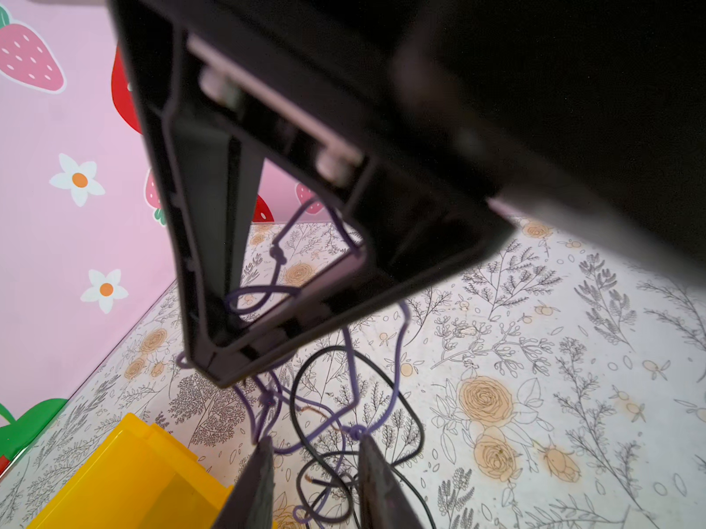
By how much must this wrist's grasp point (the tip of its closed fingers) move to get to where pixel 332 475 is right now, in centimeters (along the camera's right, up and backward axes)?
(-0.6, -9.3, -12.0)

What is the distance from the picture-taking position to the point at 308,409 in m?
0.259

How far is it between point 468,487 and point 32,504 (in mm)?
395

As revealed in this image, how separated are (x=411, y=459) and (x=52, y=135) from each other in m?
0.519

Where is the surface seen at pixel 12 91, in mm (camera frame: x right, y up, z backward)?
(-388, 186, -301)

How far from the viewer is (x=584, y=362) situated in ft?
0.815

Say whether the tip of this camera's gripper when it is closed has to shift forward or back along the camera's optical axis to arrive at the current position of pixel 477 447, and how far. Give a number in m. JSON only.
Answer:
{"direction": "forward", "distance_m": 0.126}

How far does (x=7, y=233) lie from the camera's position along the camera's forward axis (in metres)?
0.294

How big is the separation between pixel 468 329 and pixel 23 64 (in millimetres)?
561

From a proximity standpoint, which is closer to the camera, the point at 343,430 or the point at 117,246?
the point at 343,430

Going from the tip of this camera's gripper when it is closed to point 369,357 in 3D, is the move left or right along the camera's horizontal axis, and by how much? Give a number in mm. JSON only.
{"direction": "right", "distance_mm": 25}

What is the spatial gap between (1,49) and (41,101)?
0.051m

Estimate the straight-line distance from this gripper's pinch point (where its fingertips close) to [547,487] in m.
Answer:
0.187

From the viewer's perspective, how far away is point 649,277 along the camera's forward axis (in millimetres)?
288

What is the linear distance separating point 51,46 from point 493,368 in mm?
597

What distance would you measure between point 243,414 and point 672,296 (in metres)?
0.380

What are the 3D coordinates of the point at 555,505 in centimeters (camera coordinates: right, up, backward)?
(12.3, -13.8, -19.2)

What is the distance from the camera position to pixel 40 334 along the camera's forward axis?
31.8 centimetres

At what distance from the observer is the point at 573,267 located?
0.312m

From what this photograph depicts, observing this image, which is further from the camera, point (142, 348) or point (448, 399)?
point (142, 348)

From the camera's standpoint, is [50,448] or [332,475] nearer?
[332,475]

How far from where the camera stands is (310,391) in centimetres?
27.1

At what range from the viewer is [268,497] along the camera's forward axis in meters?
0.088

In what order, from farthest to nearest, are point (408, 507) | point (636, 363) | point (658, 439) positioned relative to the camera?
point (636, 363), point (658, 439), point (408, 507)

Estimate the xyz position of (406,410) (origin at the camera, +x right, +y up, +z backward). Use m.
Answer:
(0.042, -0.112, -0.245)

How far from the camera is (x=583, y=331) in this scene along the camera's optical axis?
266mm

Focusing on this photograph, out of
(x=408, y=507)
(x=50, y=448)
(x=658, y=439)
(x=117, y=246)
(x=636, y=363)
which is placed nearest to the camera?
(x=408, y=507)
